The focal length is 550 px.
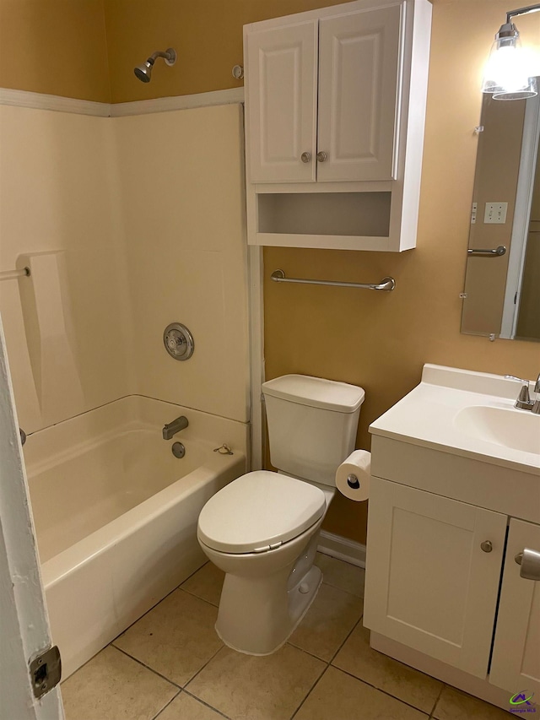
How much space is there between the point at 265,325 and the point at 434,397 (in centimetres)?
77

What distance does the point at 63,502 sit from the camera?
232 centimetres

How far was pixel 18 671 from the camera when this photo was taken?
61cm

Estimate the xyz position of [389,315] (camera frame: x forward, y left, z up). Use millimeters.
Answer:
(1932, -423, 158)

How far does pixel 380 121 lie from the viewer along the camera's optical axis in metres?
1.58

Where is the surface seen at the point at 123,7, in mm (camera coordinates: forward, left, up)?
(2215, 594, 1432)

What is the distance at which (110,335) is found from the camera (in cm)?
251

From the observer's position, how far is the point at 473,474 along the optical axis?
4.63 ft

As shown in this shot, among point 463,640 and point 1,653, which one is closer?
point 1,653

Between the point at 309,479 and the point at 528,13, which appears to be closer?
the point at 528,13

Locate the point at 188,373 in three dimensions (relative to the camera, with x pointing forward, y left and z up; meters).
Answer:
(2.45, 0.37, -0.06)

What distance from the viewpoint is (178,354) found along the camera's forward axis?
244 cm

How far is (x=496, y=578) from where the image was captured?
1.44 meters

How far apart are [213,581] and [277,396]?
792mm

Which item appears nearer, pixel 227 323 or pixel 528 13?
pixel 528 13

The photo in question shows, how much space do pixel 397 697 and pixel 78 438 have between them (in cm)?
160

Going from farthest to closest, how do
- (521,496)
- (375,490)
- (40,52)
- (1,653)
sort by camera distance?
(40,52)
(375,490)
(521,496)
(1,653)

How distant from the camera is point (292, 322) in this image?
2162 millimetres

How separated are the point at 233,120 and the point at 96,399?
1336 mm

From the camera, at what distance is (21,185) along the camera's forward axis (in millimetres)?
2070

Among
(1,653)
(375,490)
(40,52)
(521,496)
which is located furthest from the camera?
(40,52)

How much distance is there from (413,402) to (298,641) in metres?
0.92

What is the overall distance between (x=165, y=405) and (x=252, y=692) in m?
1.28
